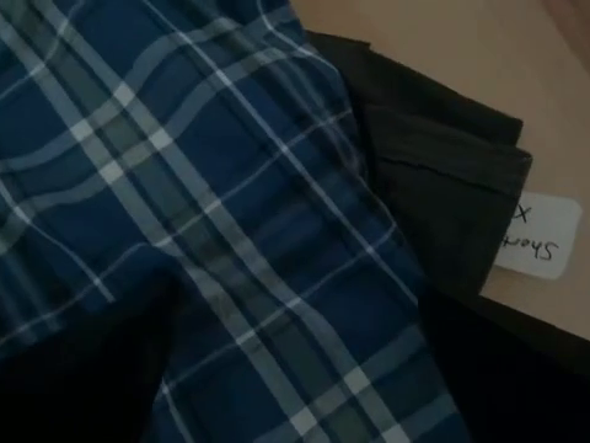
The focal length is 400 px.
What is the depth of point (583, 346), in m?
0.067
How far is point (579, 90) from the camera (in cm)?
18.7
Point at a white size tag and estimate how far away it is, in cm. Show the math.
Pixel: (536, 234)
Edges: (527, 274), (553, 196)
Size in pixels = sqrt((553 - 527)^2 + (274 - 196)^2) = 82 px
True size: about 3.8 cm
Depth = focal length * true size / size in pixels = 400 * 3.8 / 82 = 18.5 cm
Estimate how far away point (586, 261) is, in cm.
17.8
